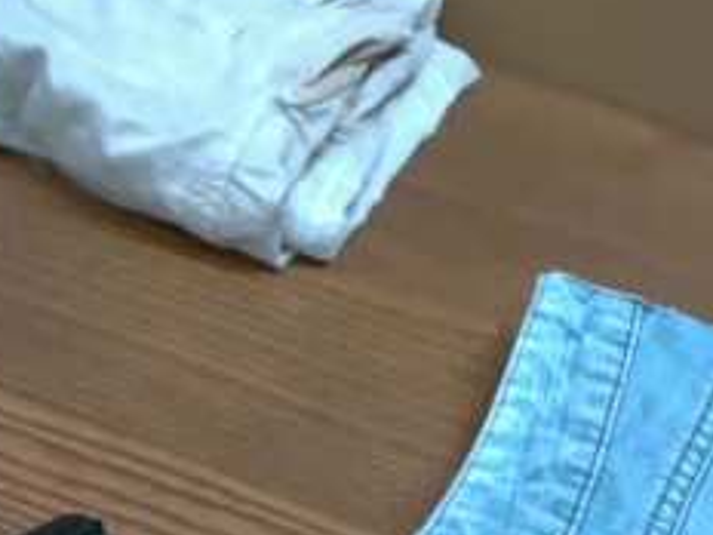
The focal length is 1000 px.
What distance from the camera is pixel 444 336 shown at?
1.311ft

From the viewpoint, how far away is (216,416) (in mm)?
350

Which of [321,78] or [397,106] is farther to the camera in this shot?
[397,106]

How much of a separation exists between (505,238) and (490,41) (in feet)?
0.695

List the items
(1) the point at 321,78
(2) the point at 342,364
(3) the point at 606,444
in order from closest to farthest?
1. (3) the point at 606,444
2. (2) the point at 342,364
3. (1) the point at 321,78

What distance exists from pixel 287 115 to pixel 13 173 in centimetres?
11.7

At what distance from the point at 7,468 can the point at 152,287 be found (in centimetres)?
9.7

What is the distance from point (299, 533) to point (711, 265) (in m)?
0.260

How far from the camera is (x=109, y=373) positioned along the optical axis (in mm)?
362

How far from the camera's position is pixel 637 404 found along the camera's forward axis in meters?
0.331

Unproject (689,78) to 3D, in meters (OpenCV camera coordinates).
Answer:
(0.203, -0.116, 0.585)

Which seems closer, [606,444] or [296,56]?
[606,444]

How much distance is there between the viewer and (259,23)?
487 mm

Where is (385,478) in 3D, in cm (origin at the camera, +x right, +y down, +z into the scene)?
(1.1, 6.8, 33.4)

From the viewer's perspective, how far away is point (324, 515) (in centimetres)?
32.0

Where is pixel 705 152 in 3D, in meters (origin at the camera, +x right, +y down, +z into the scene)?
(0.211, -0.070, 0.581)

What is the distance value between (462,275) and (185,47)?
0.511ft

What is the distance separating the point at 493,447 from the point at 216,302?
0.133m

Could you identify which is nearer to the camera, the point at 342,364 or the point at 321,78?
the point at 342,364

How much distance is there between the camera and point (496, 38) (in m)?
0.630

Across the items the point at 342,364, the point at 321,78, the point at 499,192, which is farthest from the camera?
the point at 499,192

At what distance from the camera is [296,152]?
417 mm

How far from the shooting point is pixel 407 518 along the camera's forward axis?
322mm
